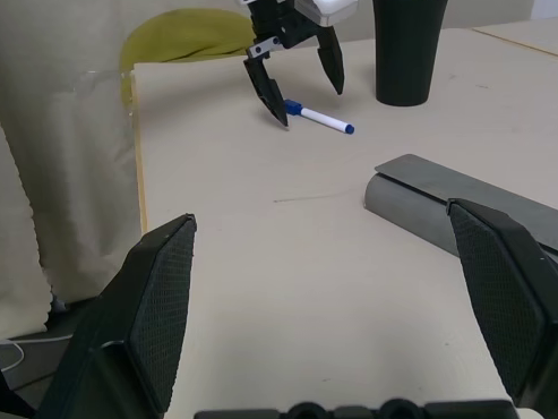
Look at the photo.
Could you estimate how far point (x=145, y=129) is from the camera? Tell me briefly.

Approximately 495 mm.

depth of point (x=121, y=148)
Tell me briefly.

1102 mm or so.

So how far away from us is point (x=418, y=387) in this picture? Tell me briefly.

I'd estimate 214 mm.

